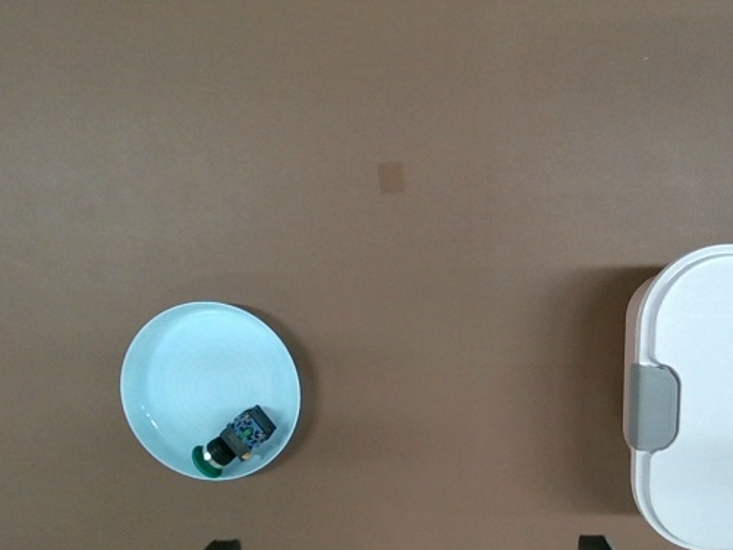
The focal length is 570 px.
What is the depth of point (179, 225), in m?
0.568
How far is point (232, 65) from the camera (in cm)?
54.5
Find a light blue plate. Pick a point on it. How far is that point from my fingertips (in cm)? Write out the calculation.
Where the fingertips would meet: at (414, 549), depth ~ 16.4 cm
Light blue plate: at (205, 361), depth ~ 58.3 cm
Ahead = object depth - fingertip depth = 58.3 - 16.4 = 41.9 cm
Right of the fingertips ~ -24.1 cm
Down from the fingertips ~ -3.5 cm
Distance = sqrt(ahead**2 + right**2 + down**2) = sqrt(41.9**2 + (-24.1)**2 + (-3.5)**2) = 48.5 cm
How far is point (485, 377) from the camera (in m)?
0.578
